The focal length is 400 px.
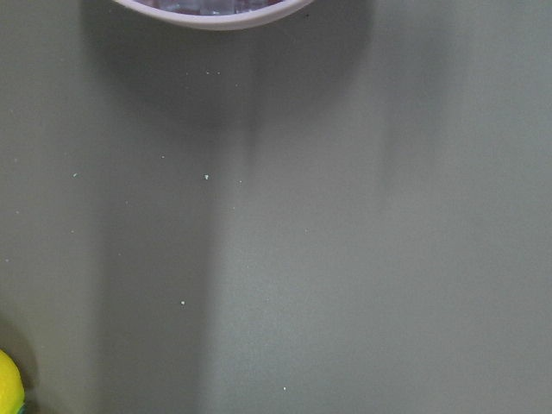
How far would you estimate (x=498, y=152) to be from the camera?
288 millimetres

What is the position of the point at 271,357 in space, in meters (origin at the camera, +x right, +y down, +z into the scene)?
(-0.005, 0.119, 0.313)

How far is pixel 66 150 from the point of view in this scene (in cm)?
29.4

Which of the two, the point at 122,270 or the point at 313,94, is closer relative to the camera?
the point at 313,94

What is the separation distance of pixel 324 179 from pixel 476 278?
5.39 inches

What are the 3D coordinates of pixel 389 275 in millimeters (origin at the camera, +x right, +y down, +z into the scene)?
(85, 53, 302)

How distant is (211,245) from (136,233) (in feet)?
0.19

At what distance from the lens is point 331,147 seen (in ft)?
0.95

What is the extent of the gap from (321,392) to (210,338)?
98 millimetres

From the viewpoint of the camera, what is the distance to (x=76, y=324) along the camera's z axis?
312 mm

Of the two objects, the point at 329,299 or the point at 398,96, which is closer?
the point at 398,96

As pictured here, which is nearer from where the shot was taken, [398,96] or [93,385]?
[398,96]

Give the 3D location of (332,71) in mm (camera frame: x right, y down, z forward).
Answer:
(39, -96, 283)

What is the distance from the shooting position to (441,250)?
298 millimetres

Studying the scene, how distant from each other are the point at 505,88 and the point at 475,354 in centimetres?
20.1

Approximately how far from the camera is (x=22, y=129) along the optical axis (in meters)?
0.29

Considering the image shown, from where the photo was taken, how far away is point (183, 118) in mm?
289

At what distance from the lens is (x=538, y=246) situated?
0.971 feet

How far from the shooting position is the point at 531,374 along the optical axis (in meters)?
0.31

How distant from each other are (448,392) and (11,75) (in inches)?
16.03

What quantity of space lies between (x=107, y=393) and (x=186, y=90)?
0.25 metres
